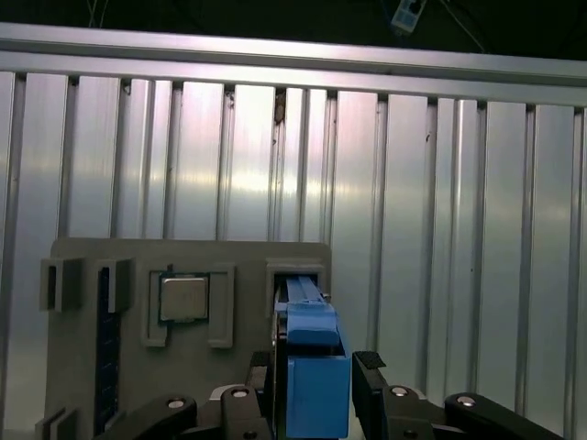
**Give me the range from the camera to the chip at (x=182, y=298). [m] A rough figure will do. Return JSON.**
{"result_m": 0.26}

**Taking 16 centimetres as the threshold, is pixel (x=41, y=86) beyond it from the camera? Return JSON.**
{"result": true}

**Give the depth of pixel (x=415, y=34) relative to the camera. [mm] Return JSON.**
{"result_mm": 1142}

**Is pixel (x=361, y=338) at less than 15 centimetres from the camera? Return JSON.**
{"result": false}

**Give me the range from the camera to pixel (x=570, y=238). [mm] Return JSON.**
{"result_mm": 290}

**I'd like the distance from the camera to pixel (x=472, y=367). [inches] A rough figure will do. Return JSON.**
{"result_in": 11}

